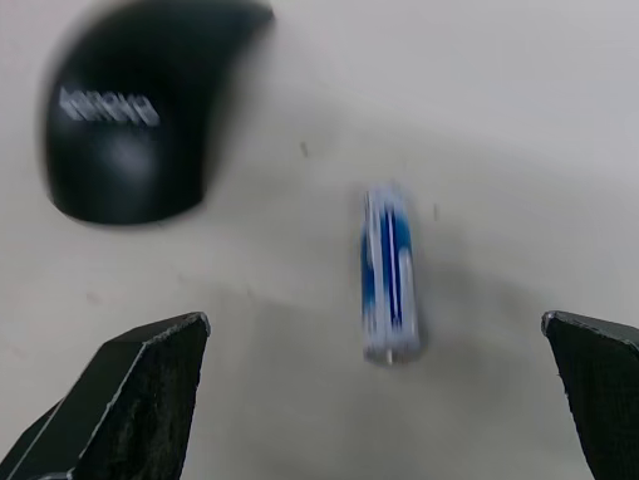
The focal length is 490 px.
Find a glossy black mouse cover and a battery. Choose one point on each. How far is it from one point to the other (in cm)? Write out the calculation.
Glossy black mouse cover: at (133, 88), depth ≈ 14.0 cm
Battery: at (387, 267), depth ≈ 12.9 cm
Difference in the image plane ≈ 8.8 cm
Depth difference = 14.0 - 12.9 = 1.1 cm
Distance = √(difference in the image plane² + depth difference²) = √(8.8² + 1.1²) = 8.9 cm
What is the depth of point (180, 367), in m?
0.083
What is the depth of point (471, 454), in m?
0.106
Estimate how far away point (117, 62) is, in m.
0.141
